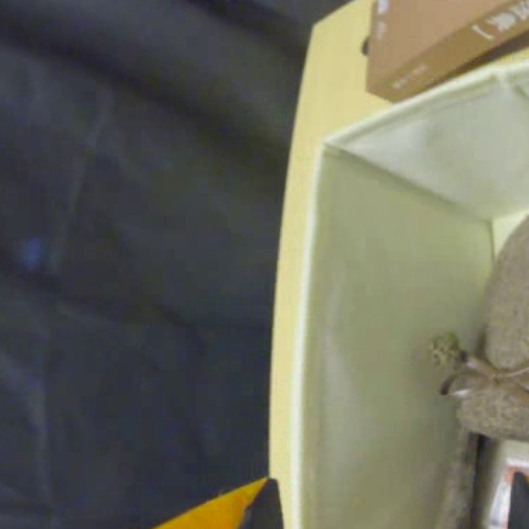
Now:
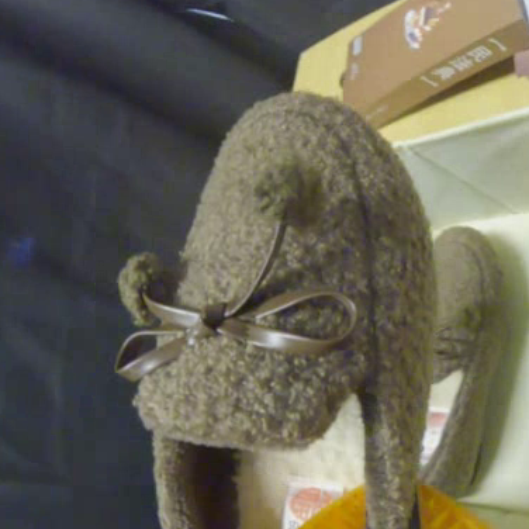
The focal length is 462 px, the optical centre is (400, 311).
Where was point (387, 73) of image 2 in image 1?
[426, 27]
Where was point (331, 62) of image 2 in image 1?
[350, 28]
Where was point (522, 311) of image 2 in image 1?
out of view
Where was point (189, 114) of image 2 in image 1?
[186, 95]
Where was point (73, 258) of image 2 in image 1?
[52, 261]
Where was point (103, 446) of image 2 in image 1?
[96, 478]
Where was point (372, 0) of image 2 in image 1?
out of view
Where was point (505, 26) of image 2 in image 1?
out of view
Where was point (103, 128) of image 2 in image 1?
[88, 111]
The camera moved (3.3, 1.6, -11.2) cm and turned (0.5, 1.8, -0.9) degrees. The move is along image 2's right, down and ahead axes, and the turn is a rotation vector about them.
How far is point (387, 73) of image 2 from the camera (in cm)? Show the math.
In image 1: (426, 27)
Lens distortion: too large to triangulate
Depth by eye ≈ 47.7 cm
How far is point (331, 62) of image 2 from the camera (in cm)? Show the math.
In image 1: (350, 28)
Lens distortion: too large to triangulate
Depth by eye ≈ 68.7 cm
